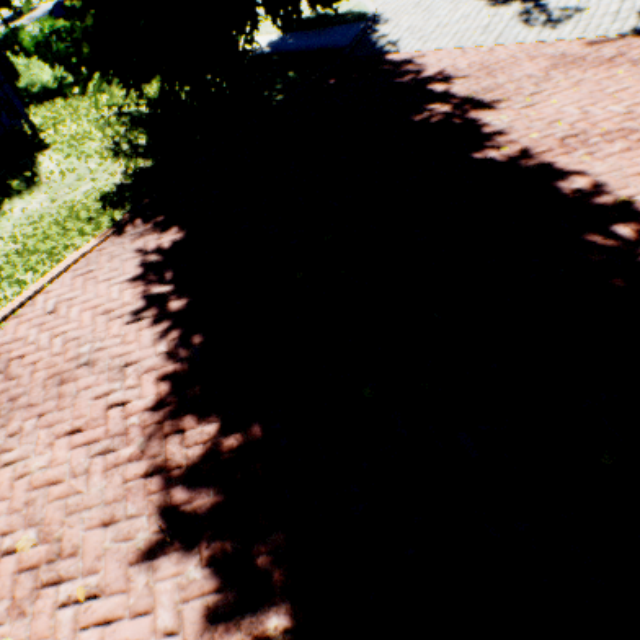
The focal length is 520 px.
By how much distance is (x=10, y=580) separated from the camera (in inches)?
140

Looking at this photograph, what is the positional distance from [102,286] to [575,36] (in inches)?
340

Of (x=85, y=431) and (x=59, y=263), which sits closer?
(x=85, y=431)

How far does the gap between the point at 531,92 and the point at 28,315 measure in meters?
7.52

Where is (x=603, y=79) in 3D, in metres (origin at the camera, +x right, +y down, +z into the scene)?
(3.86, -3.37, 7.56)

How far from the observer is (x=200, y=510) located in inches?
145

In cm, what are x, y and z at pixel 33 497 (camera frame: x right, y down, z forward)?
(-232, 141, 403)

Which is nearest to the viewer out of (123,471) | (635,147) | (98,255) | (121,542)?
(121,542)

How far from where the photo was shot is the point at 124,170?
8845mm

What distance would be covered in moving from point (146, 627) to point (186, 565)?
41cm

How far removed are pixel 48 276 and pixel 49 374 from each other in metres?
1.98

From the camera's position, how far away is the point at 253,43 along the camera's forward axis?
12334 millimetres

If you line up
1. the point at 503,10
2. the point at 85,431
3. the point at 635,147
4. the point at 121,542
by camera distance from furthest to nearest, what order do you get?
the point at 503,10
the point at 635,147
the point at 85,431
the point at 121,542

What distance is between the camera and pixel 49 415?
468 cm

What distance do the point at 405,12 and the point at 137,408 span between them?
1132 centimetres

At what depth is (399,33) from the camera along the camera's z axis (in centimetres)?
1118

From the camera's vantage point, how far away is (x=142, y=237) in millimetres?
6868

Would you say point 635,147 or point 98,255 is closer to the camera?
point 635,147

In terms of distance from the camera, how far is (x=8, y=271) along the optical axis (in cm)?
696

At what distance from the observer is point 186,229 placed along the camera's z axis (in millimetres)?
6775

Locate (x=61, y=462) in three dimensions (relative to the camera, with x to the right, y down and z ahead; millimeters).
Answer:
(-2195, 1192, 4235)

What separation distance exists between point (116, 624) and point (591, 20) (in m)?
10.9

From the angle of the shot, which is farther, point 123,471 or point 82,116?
point 82,116
